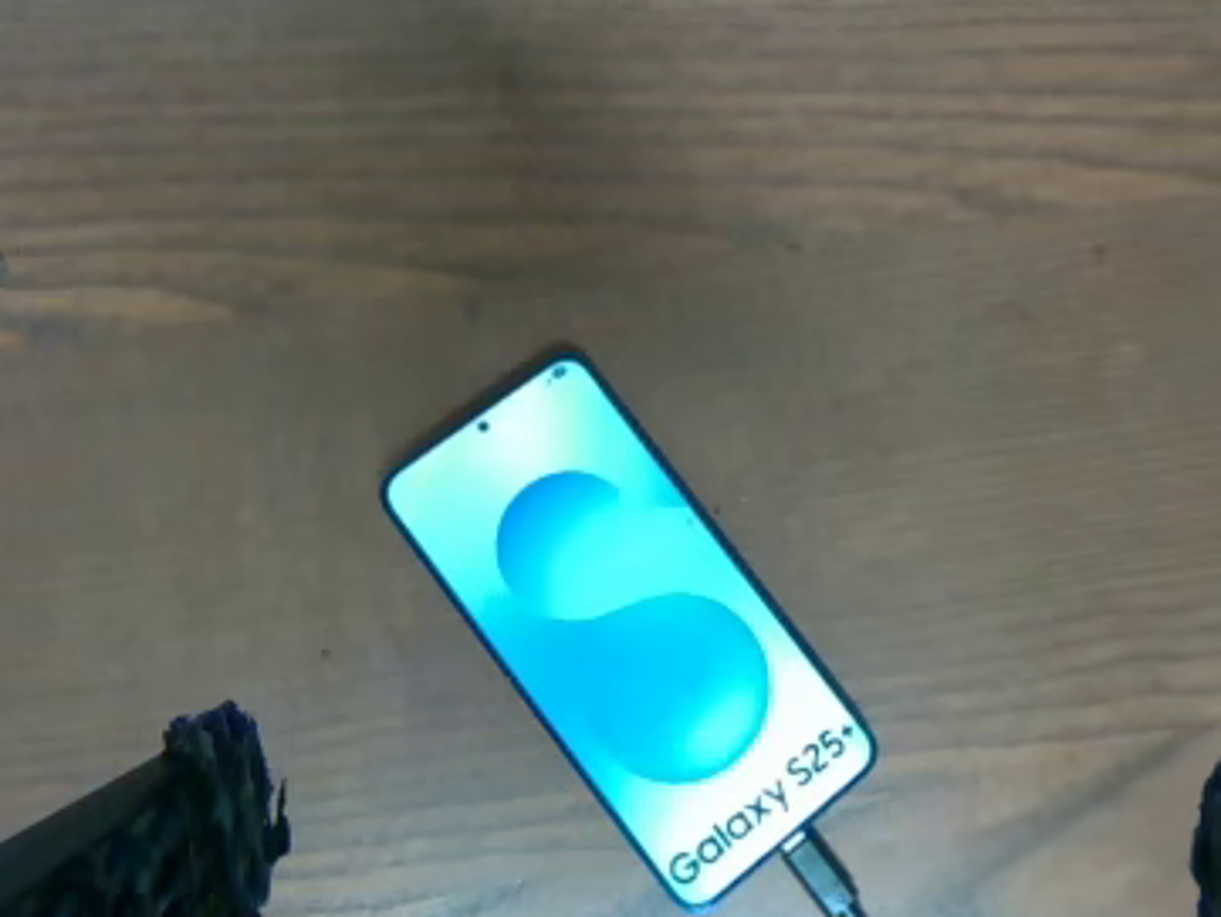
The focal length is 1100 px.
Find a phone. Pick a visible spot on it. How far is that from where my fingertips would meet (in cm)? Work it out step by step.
Where the fingertips would meet: pixel (725, 810), depth: about 9.5 cm
Phone: pixel (695, 708), depth: about 32.0 cm
Forward = object depth - fingertip depth = 32.0 - 9.5 = 22.5 cm
Right of the fingertips: about -1.1 cm
Down from the fingertips: about 5.0 cm
Total distance = sqrt(forward^2 + right^2 + down^2) = sqrt(22.5^2 + (-1.1)^2 + 5.0^2) = 23.1 cm
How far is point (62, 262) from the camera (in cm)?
33.3
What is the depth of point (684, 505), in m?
0.33
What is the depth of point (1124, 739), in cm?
34.8
